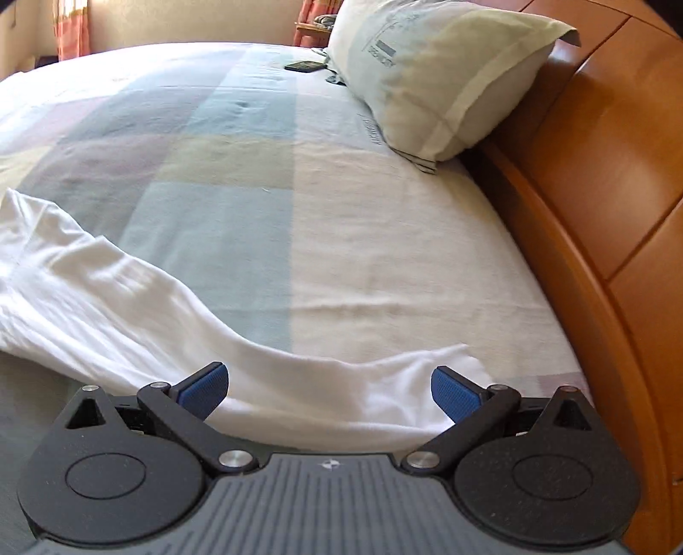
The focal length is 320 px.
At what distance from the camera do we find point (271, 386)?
19.8cm

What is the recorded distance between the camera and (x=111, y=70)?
60.7 cm

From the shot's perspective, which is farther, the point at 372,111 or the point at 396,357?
the point at 372,111

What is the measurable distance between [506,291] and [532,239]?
12.2cm

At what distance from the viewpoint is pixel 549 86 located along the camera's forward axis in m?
0.33

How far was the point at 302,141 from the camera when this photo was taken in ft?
1.40

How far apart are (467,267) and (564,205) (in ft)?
0.62

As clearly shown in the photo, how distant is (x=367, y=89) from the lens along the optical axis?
495 millimetres

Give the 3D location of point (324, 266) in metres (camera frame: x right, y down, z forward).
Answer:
(-0.006, -0.025, 0.289)

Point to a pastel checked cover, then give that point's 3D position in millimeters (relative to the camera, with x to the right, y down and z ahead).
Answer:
[255,170], at (-91, -150, 359)

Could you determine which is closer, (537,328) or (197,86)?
(537,328)

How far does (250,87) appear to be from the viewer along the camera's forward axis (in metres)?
0.56

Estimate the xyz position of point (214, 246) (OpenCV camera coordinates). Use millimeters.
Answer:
(-108, -44, 278)

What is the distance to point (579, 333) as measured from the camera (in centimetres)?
29.3

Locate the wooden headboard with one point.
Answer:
[598,192]

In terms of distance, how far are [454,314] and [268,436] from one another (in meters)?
0.20

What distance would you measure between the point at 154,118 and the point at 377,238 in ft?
1.37

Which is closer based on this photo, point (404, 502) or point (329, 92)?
point (404, 502)

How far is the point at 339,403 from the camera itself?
0.19m
